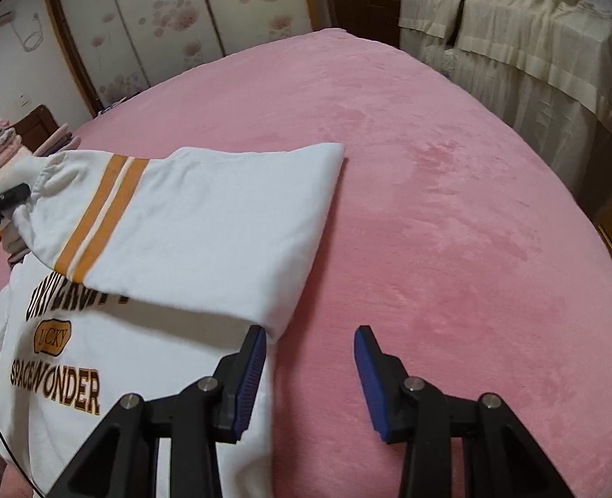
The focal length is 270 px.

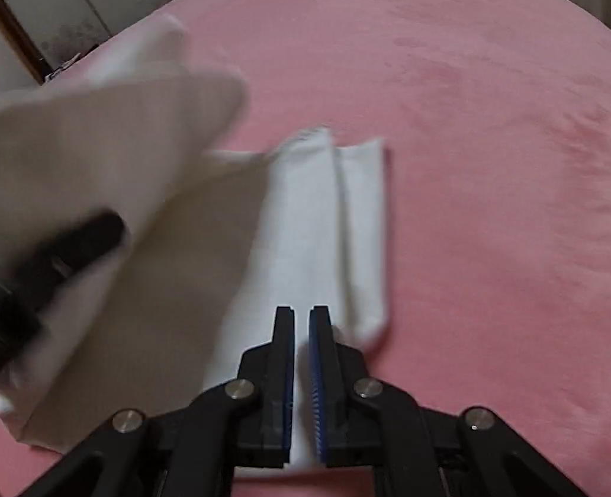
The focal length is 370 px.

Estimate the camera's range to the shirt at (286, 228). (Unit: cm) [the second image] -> About 19.7 cm.
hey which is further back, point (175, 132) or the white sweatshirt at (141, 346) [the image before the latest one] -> The more distant is point (175, 132).
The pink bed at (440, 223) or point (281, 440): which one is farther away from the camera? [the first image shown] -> My answer is the pink bed at (440, 223).
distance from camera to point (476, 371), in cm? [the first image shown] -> About 10.8 cm.
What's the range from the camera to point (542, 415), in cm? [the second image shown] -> 11.1 cm or so.
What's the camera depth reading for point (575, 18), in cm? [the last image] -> Looks like 22.6 cm.
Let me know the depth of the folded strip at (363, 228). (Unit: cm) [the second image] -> Approximately 18.3 cm.
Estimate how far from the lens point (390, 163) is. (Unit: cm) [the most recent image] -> Somewhere near 21.0 cm.
